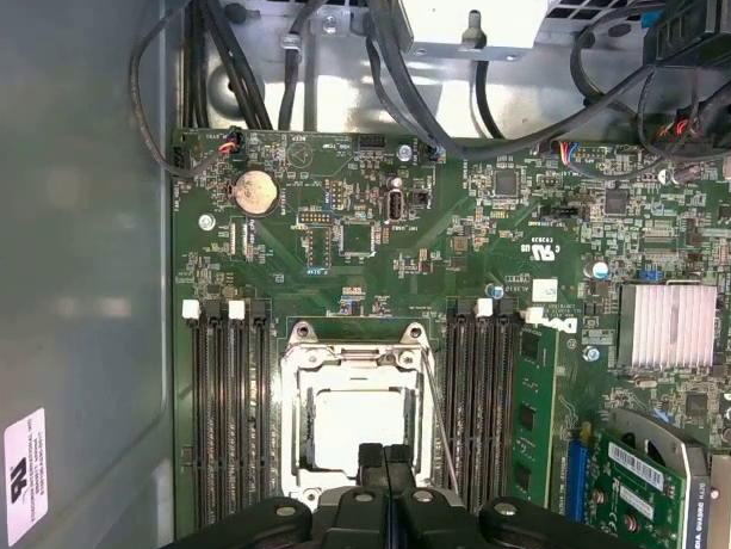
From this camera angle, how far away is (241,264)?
0.748 ft

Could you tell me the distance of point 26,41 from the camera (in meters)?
0.117

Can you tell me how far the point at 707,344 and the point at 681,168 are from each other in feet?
0.296

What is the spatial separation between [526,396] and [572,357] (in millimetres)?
39

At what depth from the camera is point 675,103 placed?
0.839ft

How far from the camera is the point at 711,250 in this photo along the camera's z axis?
0.818ft

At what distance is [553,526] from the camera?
0.327ft

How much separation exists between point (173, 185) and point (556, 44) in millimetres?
209

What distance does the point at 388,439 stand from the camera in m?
0.230

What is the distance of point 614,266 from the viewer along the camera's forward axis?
24.5 centimetres

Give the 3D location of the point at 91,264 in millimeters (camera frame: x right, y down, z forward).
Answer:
(-89, -3, 151)

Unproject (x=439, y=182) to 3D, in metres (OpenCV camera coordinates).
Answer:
(0.036, -0.045, 0.235)

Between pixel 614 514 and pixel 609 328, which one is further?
pixel 609 328

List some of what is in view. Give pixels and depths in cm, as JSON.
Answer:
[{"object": "lever", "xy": [438, 419], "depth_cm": 23.8}]

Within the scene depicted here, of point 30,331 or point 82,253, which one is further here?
point 82,253

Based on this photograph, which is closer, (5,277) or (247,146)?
(5,277)

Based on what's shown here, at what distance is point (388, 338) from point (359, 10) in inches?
6.44

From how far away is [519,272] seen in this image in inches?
9.47
